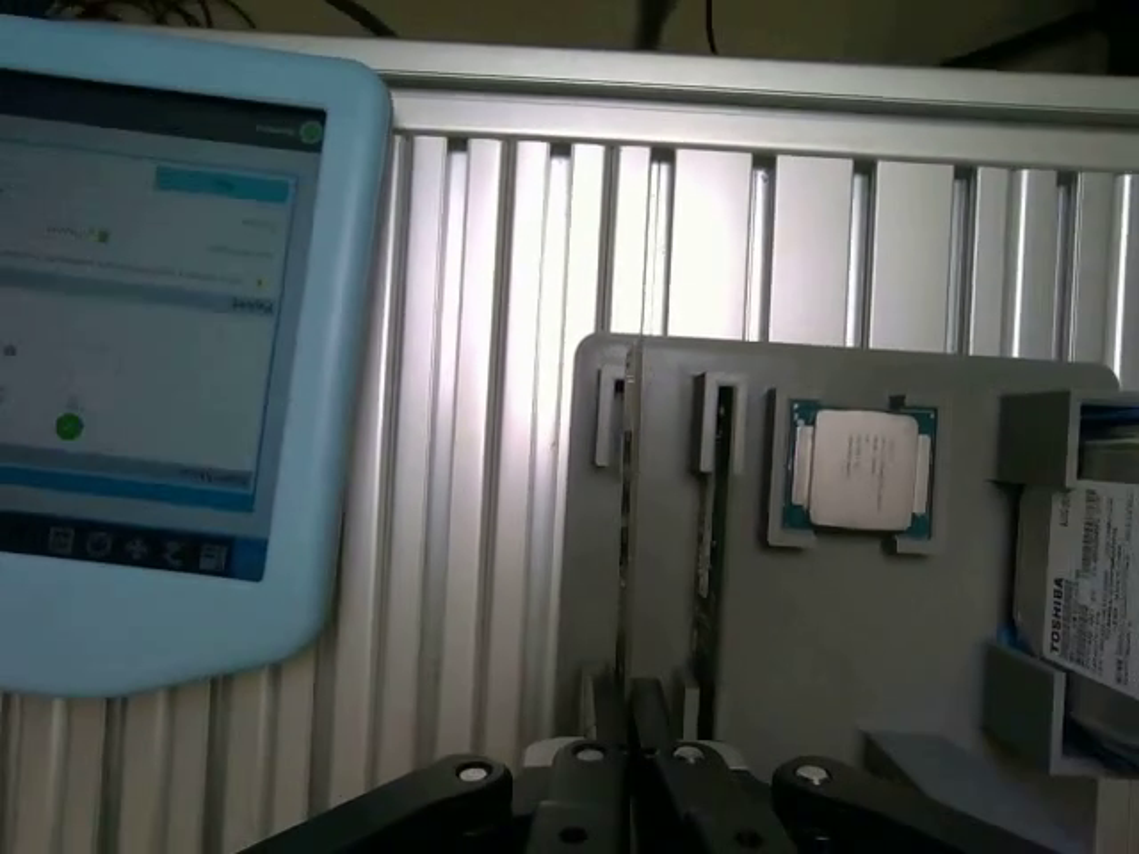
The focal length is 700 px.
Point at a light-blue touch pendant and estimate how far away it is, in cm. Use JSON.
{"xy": [162, 337], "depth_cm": 24.0}
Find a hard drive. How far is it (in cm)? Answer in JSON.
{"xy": [1097, 589], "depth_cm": 21.5}
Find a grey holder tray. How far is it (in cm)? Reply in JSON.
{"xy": [856, 659], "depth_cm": 26.2}
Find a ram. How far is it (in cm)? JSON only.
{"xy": [625, 534], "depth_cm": 26.0}
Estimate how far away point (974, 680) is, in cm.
26.1
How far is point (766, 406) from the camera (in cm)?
26.2
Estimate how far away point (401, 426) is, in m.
0.27
